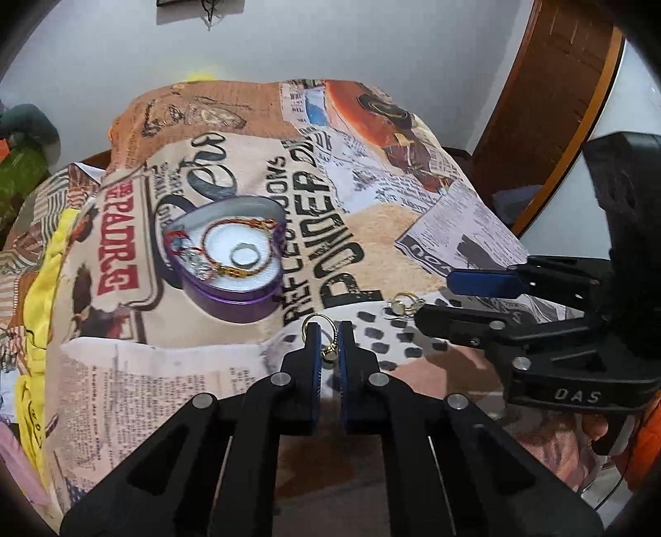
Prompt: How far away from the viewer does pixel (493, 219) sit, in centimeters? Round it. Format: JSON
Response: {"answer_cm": 35}

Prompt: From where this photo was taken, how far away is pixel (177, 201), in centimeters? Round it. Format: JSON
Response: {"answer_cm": 21}

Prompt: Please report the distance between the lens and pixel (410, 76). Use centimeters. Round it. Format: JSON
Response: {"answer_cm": 122}

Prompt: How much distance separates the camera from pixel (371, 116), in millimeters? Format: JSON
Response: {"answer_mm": 554}

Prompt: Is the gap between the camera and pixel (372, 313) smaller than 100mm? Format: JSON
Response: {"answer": false}

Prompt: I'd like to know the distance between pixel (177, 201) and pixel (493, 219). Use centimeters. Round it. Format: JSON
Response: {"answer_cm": 44}

